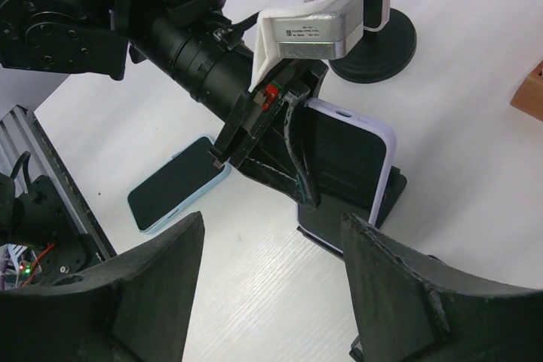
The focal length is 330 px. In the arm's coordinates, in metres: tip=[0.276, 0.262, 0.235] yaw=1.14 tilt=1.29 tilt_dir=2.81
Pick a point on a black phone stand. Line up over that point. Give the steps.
Black phone stand: pixel (381, 53)
Where the gripper would land: (337, 273)
Offset right in the picture: about 0.076 m
Offset up in the picture: about 0.262 m
Picture right, in the arm's axes = (cos(yaw), sin(yaw)) = (cos(1.14), sin(1.14)) = (0.418, 0.909)
Picture up, in the arm's axes = (-sin(yaw), cos(yaw)) = (-0.909, 0.418)
Move = offset right * picture right + offset up * picture up = 0.076 * (0.418, 0.909) + 0.262 * (-0.909, 0.418) = (-0.206, 0.179) m
Goal = tip + move = (0.276, 0.262) + (-0.206, 0.179) = (0.070, 0.441) m
Length of the move = sqrt((-0.206)^2 + 0.179^2) = 0.273 m
Lined up already (within 0.02 m)? 0.273 >= 0.02, so no
